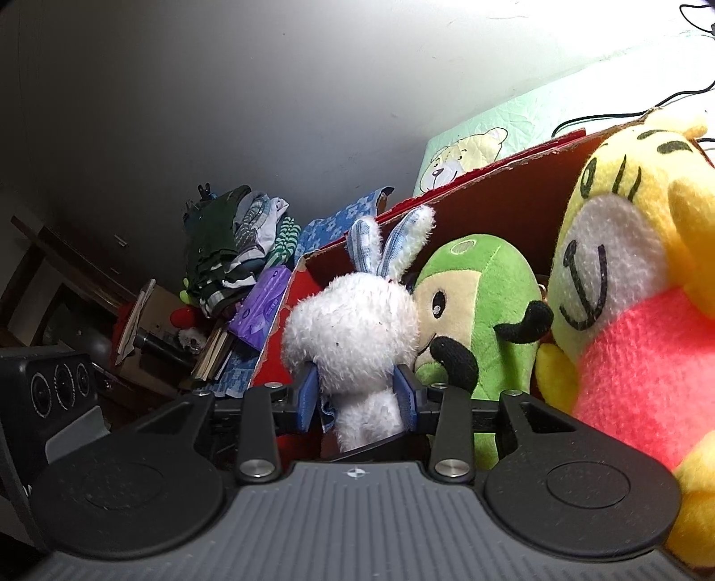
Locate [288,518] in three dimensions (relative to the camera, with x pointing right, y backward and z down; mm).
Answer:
(-11, -43, 36)

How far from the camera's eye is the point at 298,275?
0.274m

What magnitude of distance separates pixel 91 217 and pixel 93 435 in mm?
1700

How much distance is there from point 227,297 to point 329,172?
1.146 ft

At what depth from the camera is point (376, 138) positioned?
0.599 meters

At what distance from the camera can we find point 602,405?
79 millimetres

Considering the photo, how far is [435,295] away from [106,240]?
188.7 cm

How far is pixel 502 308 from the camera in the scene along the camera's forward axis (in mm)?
136

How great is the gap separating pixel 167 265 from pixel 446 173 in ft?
4.564

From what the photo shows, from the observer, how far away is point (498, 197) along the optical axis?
174mm

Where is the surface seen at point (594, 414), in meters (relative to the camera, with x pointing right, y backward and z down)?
(0.075, -0.081, 0.040)

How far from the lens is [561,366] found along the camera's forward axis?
4.94 inches

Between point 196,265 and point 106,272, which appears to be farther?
point 106,272

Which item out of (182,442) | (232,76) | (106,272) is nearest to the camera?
(182,442)

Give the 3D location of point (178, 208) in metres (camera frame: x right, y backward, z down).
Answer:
(-0.599, -0.977, -0.276)

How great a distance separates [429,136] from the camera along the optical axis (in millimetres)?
561

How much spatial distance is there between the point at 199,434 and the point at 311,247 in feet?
2.082

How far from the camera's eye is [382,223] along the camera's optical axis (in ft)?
0.730

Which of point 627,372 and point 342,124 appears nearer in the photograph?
point 627,372

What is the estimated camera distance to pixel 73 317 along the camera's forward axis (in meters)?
2.738

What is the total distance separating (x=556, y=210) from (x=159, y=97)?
2.807 feet

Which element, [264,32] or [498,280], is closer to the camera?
[498,280]

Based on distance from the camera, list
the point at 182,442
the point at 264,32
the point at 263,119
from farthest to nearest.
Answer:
the point at 263,119 > the point at 264,32 > the point at 182,442
